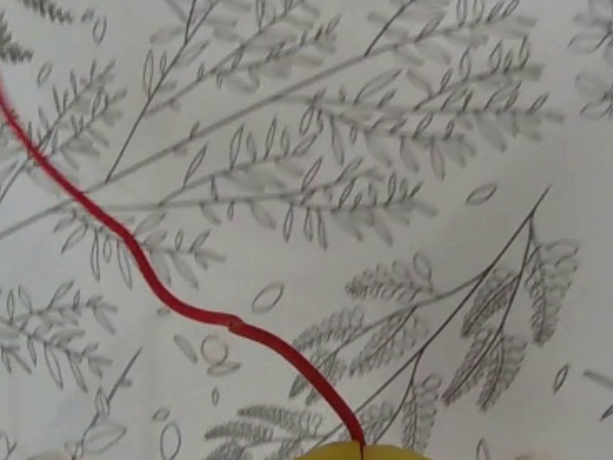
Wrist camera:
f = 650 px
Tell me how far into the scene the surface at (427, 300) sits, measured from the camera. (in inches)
4.8 in
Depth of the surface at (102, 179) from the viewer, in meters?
0.144 m
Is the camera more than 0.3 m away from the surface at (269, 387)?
no
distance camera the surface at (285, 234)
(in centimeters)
13.1 cm
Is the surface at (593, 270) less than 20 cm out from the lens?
yes
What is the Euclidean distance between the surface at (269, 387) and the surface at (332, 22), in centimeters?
7.4 cm
